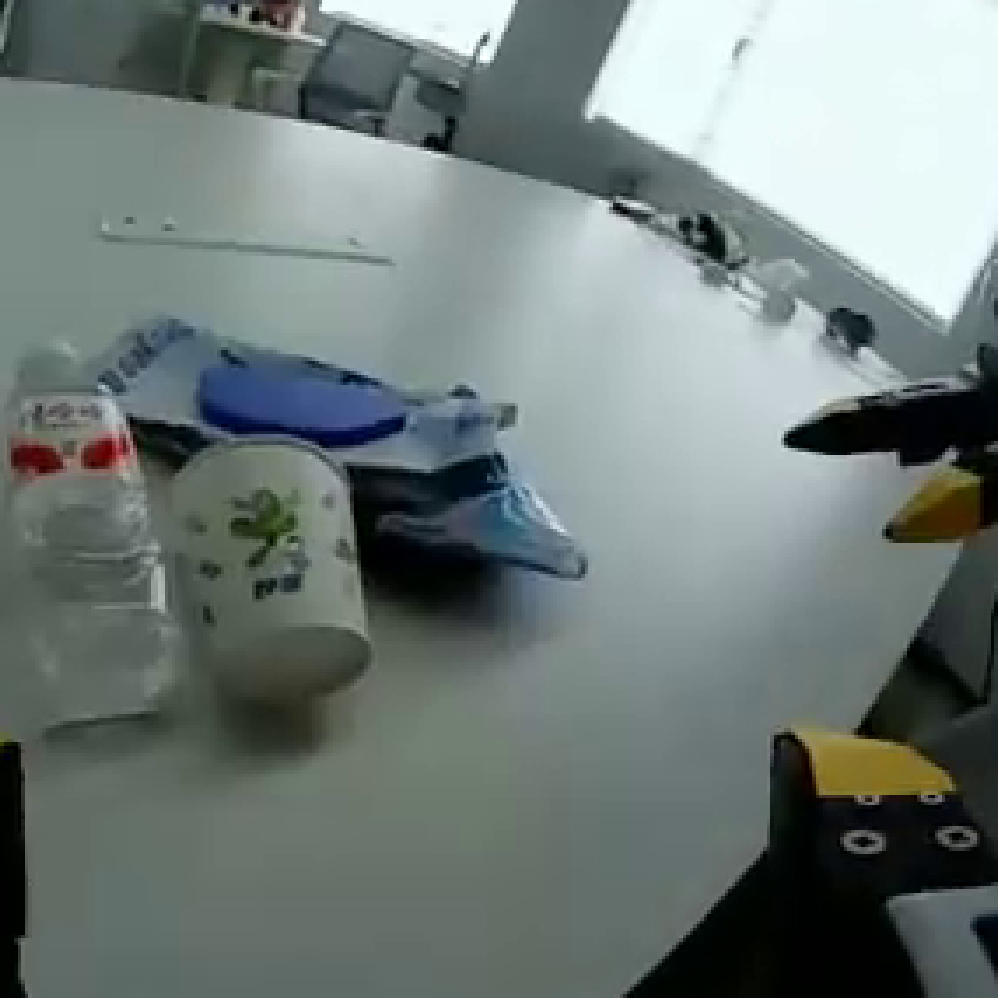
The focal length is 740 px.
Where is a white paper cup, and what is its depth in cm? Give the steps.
Position in the image: (260, 502)
Endpoints: (251, 437), (287, 701)
Size in pixels = √((287 - 251)² + (701 - 437)²) = 266 px
Actual size ≈ 9.7 cm
Depth = focal length × actual size / size in pixels = 740 × 9.7 / 266 = 27.0 cm
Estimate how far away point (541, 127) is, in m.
3.077
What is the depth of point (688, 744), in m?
0.303
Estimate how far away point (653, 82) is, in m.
2.660
